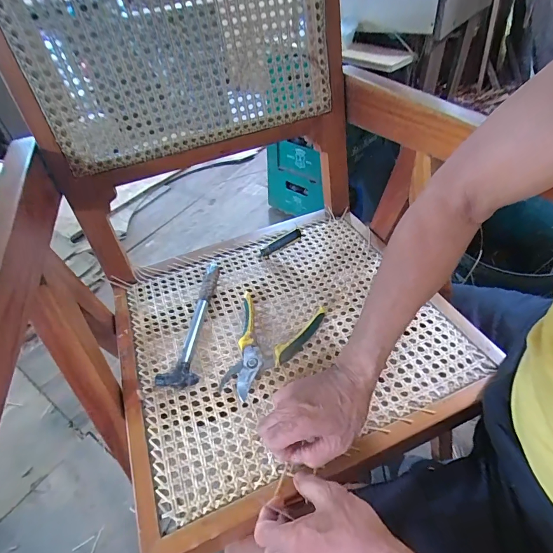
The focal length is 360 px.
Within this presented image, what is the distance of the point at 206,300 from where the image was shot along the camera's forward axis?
0.613 metres

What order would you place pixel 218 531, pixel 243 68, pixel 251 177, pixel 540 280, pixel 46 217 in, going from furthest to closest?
pixel 251 177
pixel 540 280
pixel 243 68
pixel 46 217
pixel 218 531

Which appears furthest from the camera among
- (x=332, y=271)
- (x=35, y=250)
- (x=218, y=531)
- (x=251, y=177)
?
(x=251, y=177)

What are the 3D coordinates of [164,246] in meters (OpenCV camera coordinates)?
(-0.475, -0.125, 1.515)

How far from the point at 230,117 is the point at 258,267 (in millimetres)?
261

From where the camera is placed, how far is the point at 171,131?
56.8 cm

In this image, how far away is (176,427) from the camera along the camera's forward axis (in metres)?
0.467

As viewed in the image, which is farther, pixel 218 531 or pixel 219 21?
pixel 219 21

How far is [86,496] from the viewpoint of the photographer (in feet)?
2.792

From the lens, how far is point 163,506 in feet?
1.321

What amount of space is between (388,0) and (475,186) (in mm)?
1071

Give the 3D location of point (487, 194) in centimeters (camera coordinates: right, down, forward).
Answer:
(20.1, -7.8, 34.1)

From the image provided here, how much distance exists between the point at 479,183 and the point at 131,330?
1.743 feet

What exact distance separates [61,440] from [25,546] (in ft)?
0.744

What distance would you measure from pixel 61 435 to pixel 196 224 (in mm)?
948

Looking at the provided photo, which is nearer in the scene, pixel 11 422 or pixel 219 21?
pixel 219 21

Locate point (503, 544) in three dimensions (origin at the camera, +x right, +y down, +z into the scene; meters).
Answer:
(0.221, 0.260, 0.348)

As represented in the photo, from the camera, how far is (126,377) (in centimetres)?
52.8

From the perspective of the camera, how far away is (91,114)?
0.524m

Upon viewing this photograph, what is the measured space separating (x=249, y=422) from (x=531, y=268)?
0.796 metres

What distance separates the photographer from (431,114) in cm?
48.9

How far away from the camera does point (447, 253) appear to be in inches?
15.19

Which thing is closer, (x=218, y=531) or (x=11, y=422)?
(x=218, y=531)
